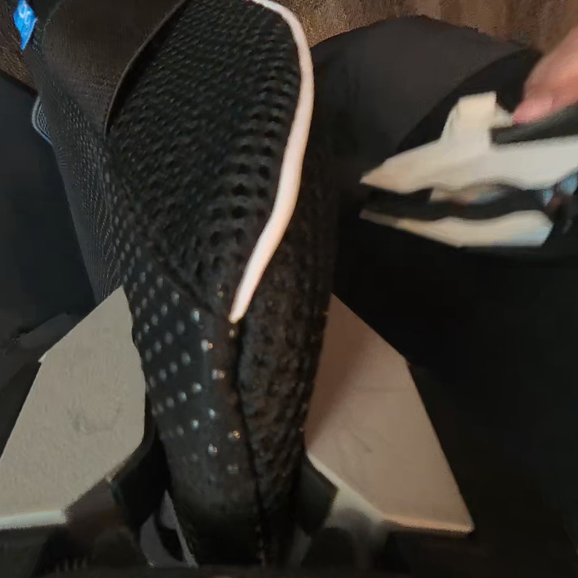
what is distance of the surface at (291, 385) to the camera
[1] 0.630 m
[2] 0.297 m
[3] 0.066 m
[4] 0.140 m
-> [3]
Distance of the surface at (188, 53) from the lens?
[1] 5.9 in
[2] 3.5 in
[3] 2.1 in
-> [2]
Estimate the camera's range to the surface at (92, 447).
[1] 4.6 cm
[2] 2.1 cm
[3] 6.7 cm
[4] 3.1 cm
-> [3]
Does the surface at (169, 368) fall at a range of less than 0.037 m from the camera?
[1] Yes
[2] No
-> [2]
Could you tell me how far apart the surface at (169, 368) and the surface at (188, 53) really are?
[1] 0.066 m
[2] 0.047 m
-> [1]
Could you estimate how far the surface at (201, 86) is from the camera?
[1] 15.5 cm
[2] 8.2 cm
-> [2]
